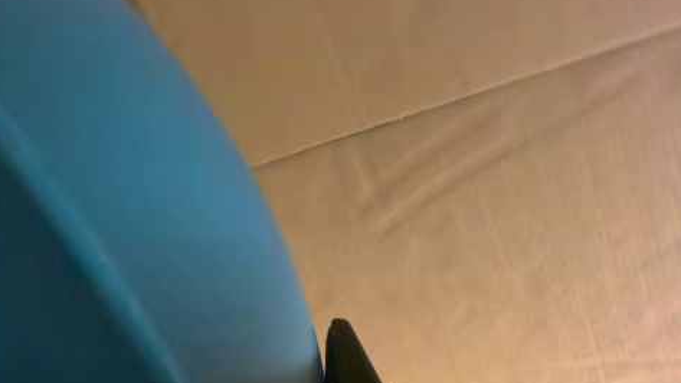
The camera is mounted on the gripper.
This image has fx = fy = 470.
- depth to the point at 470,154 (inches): 16.5
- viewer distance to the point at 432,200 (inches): 17.6
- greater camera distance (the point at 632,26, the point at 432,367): point at 432,367
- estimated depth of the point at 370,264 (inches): 19.6
